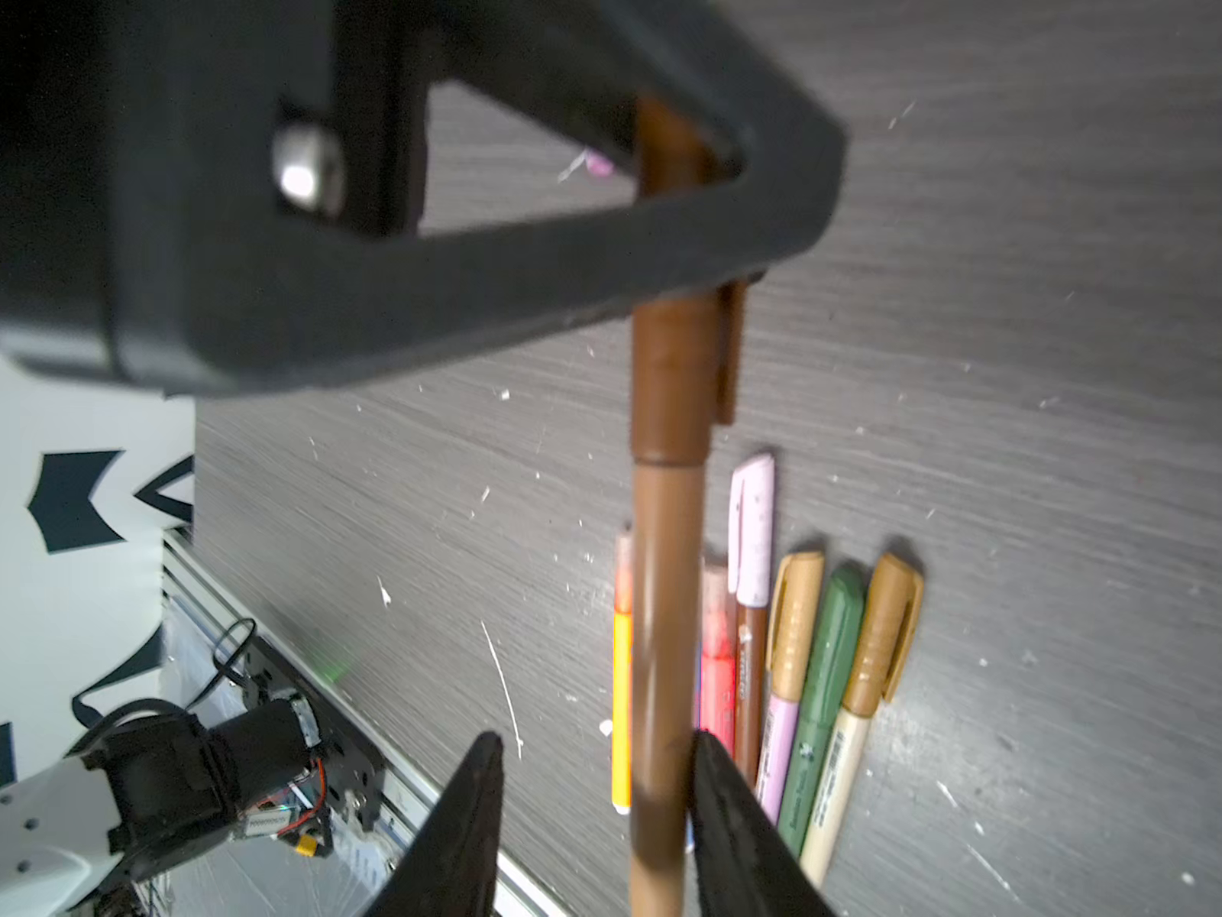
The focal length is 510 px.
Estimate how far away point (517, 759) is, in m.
0.312
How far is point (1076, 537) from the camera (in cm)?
16.6
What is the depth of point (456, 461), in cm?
31.8
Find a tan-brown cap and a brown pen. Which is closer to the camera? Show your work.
Tan-brown cap: pixel (893, 603), depth: about 18.6 cm
Brown pen: pixel (750, 504), depth: about 20.9 cm
Depths: 18.6 < 20.9
Closer to the camera: tan-brown cap
